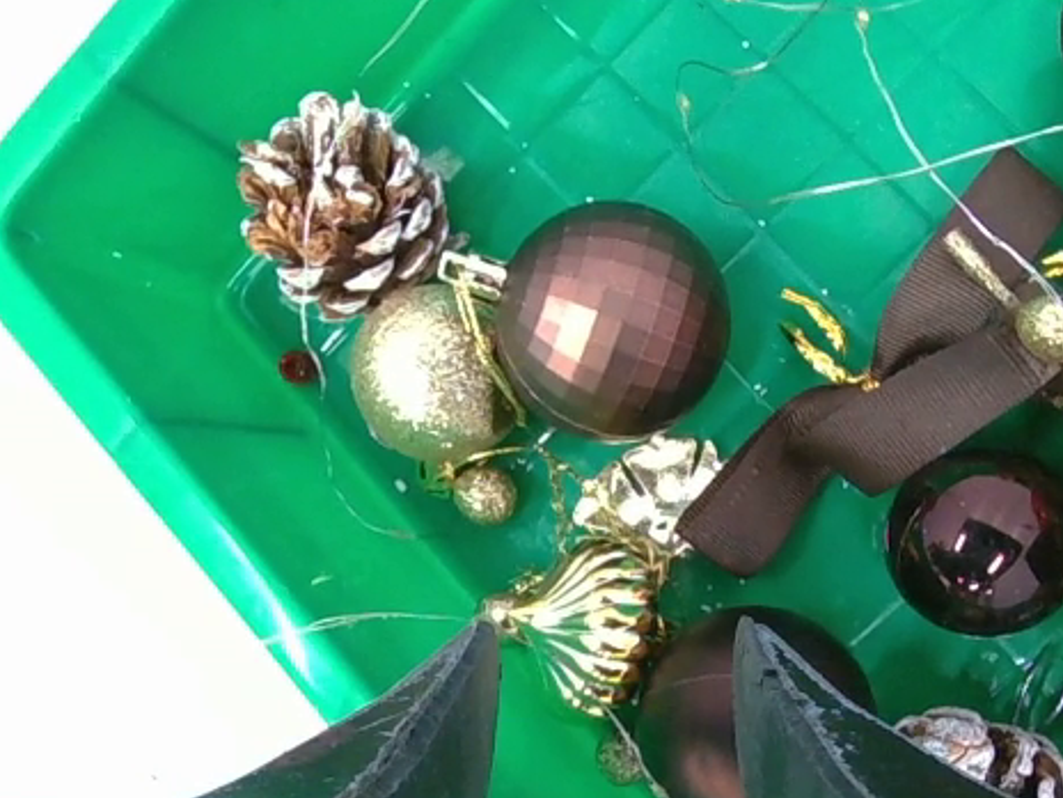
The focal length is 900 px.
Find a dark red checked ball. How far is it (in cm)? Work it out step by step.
Location: (617, 310)
Edges: (590, 433), (638, 204)
Size in the image = √((638 − 590)² + (433 − 204)²) = 234 px
Actual size ≈ 4.4 cm
Depth = focal length × actual size / size in the image = 900 × 4.4 / 234 = 16.9 cm
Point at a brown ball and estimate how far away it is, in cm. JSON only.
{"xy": [688, 705], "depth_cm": 16.5}
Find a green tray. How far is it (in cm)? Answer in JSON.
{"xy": [101, 246], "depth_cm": 19.0}
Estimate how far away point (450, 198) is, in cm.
21.6
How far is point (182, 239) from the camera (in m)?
0.204
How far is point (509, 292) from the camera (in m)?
0.173
